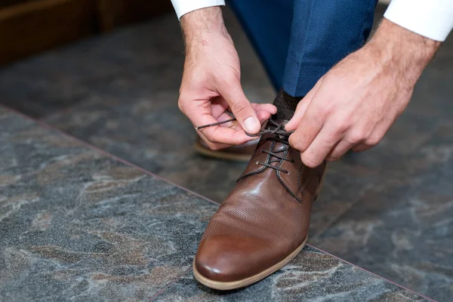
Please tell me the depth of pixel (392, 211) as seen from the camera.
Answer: about 111.5 cm
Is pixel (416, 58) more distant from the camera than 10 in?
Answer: yes
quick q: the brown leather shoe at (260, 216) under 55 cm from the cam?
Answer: no
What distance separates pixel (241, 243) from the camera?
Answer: about 78.9 cm
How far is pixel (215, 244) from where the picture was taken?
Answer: about 78.5 cm
